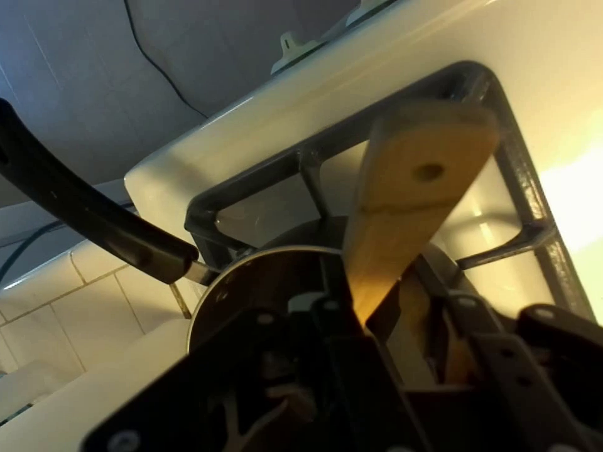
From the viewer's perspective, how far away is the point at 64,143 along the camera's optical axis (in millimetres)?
1795

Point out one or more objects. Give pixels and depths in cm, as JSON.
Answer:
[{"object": "pot", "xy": [265, 282], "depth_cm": 33.0}]

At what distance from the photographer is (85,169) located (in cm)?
177.8

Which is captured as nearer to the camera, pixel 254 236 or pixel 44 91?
pixel 254 236

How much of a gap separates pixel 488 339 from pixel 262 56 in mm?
1369

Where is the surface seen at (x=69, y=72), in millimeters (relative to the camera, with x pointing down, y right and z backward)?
(-569, -859, -1692)

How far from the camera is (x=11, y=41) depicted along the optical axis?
5.835 feet

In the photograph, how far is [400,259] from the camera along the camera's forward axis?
0.15 meters

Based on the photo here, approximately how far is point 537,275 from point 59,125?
1.88 m

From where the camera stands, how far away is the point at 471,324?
0.12m

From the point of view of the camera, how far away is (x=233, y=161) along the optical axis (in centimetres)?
36.6

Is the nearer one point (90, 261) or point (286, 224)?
point (286, 224)

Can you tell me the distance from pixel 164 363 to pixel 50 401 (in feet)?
0.26

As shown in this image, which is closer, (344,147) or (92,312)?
(344,147)

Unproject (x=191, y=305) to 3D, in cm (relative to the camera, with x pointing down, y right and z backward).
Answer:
(7.4, -10.3, -42.6)

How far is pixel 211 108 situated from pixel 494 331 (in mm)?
1458

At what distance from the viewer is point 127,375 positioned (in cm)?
32.9

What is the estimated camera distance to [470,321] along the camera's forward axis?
0.12 m
